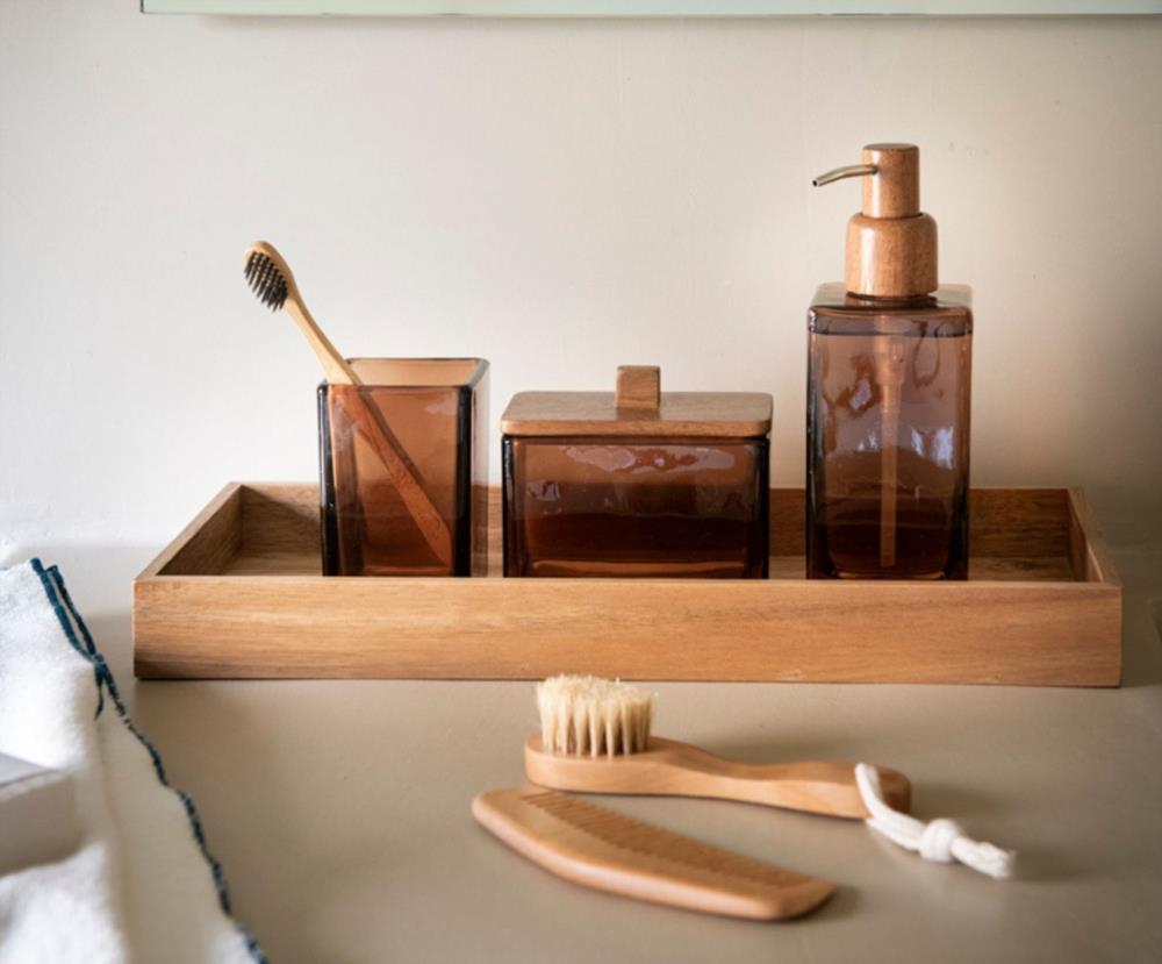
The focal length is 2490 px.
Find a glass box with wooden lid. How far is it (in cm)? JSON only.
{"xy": [636, 483], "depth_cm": 101.6}
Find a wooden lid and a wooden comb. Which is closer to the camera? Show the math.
Wooden lid: at (638, 412), depth ≈ 102.7 cm
Wooden comb: at (643, 856), depth ≈ 83.1 cm
Compare the depths: 83.1 < 102.7
Closer to the camera: wooden comb
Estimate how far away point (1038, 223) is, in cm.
114.1
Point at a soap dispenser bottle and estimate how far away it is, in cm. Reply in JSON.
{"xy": [890, 392], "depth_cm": 101.7}
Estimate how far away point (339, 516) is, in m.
1.03
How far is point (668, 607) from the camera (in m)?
0.98
